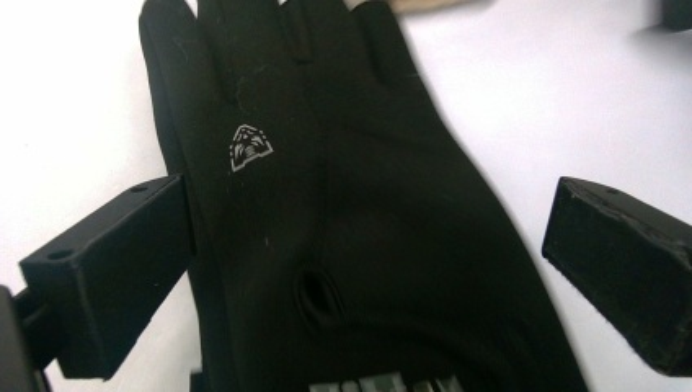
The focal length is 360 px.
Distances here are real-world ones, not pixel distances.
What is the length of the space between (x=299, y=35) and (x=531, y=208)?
0.12 meters

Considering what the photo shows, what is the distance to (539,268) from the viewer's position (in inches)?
4.63

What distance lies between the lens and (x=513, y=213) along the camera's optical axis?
135 mm

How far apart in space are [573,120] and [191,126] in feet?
0.51

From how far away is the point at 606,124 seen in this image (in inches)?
5.89

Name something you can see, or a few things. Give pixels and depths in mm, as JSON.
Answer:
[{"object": "black glove", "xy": [270, 98], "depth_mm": 140}]

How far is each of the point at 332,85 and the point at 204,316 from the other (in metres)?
0.10

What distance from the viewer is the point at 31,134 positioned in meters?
0.14

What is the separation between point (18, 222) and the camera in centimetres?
13.3

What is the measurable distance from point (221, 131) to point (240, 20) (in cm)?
6.0

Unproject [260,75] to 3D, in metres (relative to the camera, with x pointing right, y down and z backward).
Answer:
(-0.035, -0.049, -0.144)

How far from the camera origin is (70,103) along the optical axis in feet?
0.49

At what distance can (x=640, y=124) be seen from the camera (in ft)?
0.49

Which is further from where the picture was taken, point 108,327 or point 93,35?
point 93,35

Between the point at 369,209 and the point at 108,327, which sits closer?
the point at 108,327

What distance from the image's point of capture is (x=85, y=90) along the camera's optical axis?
0.15m

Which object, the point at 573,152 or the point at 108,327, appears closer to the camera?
the point at 108,327

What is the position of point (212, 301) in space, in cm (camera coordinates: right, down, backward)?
(-3.9, 3.1, -10.3)
